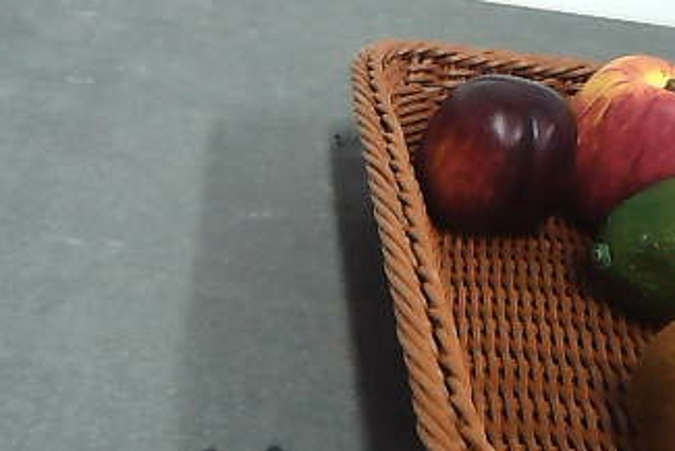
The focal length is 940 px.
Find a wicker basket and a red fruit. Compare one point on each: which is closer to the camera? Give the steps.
Wicker basket: at (522, 362), depth ≈ 32.6 cm
Red fruit: at (499, 140), depth ≈ 36.5 cm
Compare the depths: 32.6 < 36.5
Answer: wicker basket
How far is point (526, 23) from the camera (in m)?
0.68
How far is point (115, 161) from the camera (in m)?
0.42
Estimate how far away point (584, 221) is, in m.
0.40
